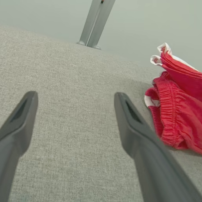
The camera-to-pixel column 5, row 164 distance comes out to 6 centimetres.
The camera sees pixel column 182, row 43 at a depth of 83 centimetres.
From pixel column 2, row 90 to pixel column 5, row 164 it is 18 centimetres.
